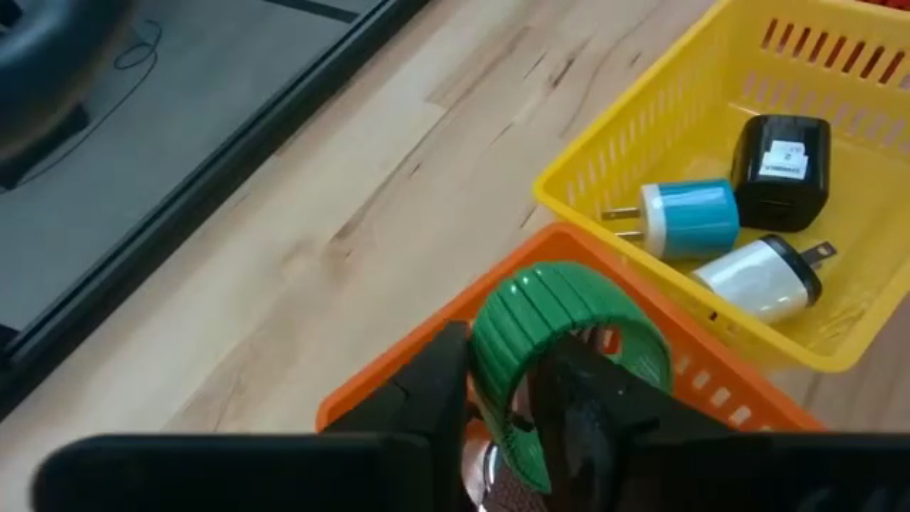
[request] Image-space vertical direction needed to move the black charger onto the yellow basket at 806,57: up or down?
[reply] up
[request] with the gripper stationary, does the yellow basket at 806,57 need to move left to line up with it? Reply YES or NO.
[reply] YES.
[request] Which direction, right or left, takes the gripper farther from the black charger?
[reply] left
